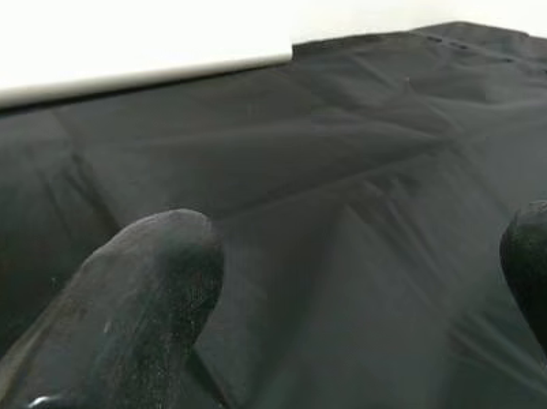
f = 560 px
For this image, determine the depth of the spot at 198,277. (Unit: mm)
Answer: 89 mm.
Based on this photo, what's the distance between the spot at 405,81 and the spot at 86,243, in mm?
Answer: 384 mm.
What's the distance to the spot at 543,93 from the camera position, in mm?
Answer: 521 mm.
